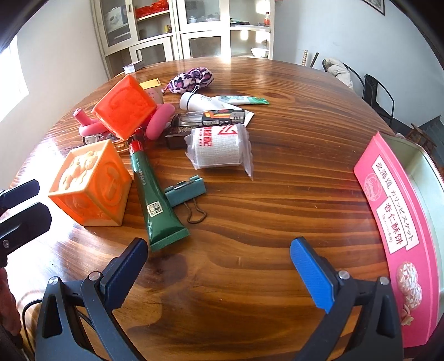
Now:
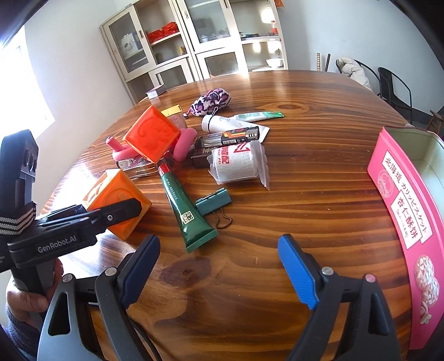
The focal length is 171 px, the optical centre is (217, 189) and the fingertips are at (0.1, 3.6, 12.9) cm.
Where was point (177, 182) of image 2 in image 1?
[147, 164]
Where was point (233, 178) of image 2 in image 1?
[214, 163]
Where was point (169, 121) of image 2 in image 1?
[145, 94]
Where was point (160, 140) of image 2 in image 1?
[133, 114]
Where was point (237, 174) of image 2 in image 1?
[219, 159]
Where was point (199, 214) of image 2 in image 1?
[169, 205]
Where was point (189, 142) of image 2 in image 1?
[165, 119]
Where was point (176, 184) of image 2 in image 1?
[146, 166]
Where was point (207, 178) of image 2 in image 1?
[182, 161]
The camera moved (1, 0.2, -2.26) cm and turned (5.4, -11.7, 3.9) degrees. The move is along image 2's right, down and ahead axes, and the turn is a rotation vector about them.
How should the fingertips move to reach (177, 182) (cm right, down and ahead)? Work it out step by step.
Match in image 1: (147, 164)
Lens distortion: small
Corrected for the turn = (147, 164) rotated by (-5.4, 11.7, -3.9) degrees = (185, 185)
Disparity in x = 185 - 177 = 8 px, too small to triangulate
Depth by eye: about 18.3 cm
Right of the camera = (x - centre x) * depth / focal length = (177 - 217) * 18.3 / 171 = -4.3 cm
Down from the camera = (y - centre y) * depth / focal length = (182 - 189) * 18.3 / 171 = -0.7 cm
From the fingertips = (right, down, depth) - fingertips = (-4.3, -0.7, 18.3) - (0.1, 3.6, 12.9) = (-4.4, -4.3, 5.4) cm
Is that point where the fingertips would close? no
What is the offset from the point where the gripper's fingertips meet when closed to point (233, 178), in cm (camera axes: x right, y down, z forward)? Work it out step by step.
Match in image 1: (214, 163)
Lens distortion: small
Corrected for the turn = (214, 163) rotated by (-5.4, 11.7, -3.9) degrees = (248, 178)
Disparity in x = 248 - 233 = 15 px
Pixels from centre = 248 - 217 = 31 px
Depth = (focal length * move right - pixels from centre * move ahead) / disparity = (171 * 1 - 31 * (-2.26)) / 15 = (171 - (-70.06)) / 15 = 241.06 / 15 = 16.1 cm
Right of the camera = (x - centre x) * depth / focal length = (233 - 217) * 16.1 / 171 = 1.5 cm
Down from the camera = (y - centre y) * depth / focal length = (178 - 189) * 16.1 / 171 = -1.0 cm
From the fingertips = (right, down, depth) - fingertips = (1.5, -1.0, 16.1) - (0.1, 3.6, 12.9) = (1.4, -4.6, 3.2) cm
Is that point where the fingertips would close? no
